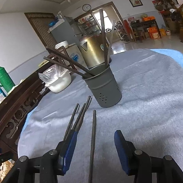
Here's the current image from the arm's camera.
Which sits in front relative to the camera, the grey perforated utensil holder seen at (104, 88) or pixel (5, 101)? The grey perforated utensil holder seen at (104, 88) is closest.
I'd like the distance from the camera to pixel (79, 82). Answer in metres. Depth: 0.57 meters.
What distance separates pixel (40, 45) from the camera, in metres? Roughly 2.25 meters.
Could you estimate how far pixel (149, 43) is from the camera, in metres? 2.70 meters, roughly.
